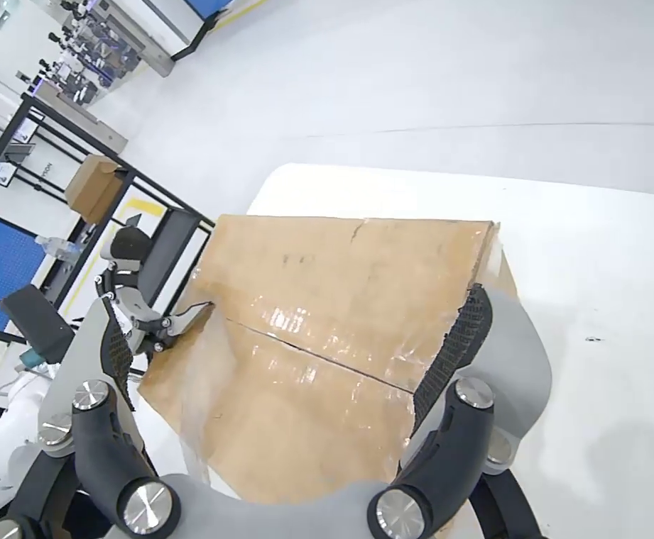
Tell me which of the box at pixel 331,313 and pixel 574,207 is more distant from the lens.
pixel 574,207

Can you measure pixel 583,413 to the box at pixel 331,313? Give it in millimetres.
228

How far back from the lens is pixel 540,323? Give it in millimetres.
333

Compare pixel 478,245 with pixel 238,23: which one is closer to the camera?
pixel 478,245

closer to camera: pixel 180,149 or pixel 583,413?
pixel 583,413

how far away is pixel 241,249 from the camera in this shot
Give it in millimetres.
368

